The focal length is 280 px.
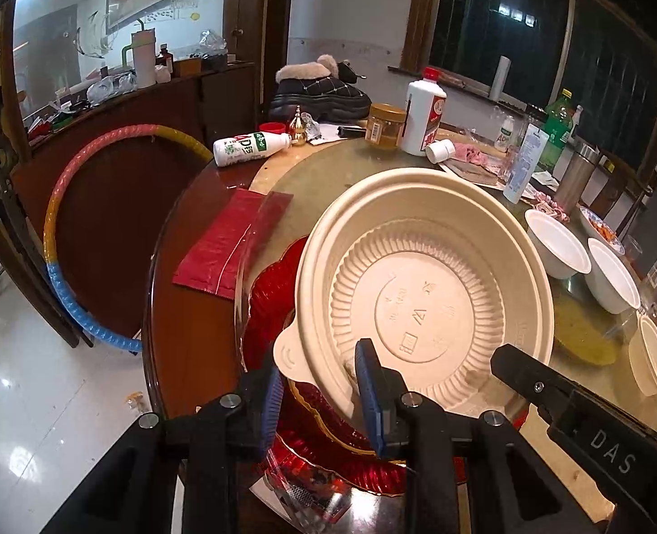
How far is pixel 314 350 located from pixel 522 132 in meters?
0.747

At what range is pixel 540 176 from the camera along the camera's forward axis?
587 mm

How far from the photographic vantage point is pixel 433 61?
1.304m

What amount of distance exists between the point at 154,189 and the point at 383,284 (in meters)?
1.120

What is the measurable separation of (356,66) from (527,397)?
1888 millimetres

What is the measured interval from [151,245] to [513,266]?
123.1 centimetres

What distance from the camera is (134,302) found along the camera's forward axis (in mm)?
978

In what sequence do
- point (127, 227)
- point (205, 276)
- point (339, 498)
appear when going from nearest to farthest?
point (339, 498) → point (205, 276) → point (127, 227)

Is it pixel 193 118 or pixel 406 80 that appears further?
pixel 406 80

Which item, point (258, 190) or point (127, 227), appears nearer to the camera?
point (258, 190)

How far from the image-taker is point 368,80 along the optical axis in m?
1.458

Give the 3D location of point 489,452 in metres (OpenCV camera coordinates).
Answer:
(0.043, 0.048, 0.051)

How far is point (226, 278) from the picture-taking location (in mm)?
270

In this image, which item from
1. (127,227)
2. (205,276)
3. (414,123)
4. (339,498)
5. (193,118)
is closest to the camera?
(339,498)

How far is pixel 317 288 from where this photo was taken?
4.37 inches

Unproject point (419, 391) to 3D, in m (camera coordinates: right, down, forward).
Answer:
(0.051, 0.069, 0.137)

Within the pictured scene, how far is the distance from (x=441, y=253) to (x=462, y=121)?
5.464ft

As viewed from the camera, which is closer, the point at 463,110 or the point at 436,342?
the point at 436,342

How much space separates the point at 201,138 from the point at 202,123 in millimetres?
78

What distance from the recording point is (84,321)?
2.017 ft

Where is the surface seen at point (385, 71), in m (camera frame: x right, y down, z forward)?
(0.359, -1.204, 1.382)

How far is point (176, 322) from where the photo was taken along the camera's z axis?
0.236 m

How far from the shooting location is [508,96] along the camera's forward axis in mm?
1184
